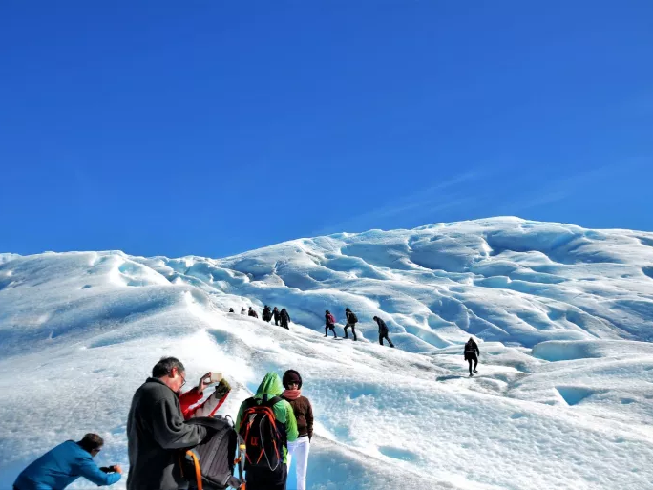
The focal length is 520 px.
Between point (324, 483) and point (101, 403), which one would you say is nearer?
point (324, 483)

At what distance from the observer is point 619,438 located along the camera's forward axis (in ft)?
29.6

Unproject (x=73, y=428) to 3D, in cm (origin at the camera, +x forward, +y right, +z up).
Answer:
(831, -407, -295)

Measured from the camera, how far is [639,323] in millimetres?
46280

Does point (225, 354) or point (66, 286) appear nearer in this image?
point (225, 354)

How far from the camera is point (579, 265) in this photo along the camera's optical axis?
66694mm

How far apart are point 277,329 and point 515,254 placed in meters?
62.1

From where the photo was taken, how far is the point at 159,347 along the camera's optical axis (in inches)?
522

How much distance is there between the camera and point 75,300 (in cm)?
2220

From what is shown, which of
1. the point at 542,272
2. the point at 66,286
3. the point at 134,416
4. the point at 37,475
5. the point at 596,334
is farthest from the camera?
the point at 542,272

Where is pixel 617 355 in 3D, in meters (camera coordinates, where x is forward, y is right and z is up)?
(20.76, 11.73, -4.47)

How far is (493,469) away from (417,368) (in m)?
11.3

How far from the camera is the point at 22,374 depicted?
1293 cm

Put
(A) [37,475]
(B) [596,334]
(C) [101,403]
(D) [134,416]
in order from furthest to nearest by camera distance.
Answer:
(B) [596,334] > (C) [101,403] > (A) [37,475] > (D) [134,416]

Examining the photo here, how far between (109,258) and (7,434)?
28572mm

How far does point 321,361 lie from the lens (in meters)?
13.8

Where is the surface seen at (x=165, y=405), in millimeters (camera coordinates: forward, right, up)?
(3627, -1129, -1126)

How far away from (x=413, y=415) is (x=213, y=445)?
7.07 m

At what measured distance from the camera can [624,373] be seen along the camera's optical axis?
15.9 metres

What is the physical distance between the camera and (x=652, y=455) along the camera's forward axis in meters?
8.50

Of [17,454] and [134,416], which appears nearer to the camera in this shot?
[134,416]

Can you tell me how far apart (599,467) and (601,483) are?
0.46 m

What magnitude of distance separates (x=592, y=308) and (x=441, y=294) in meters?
14.5
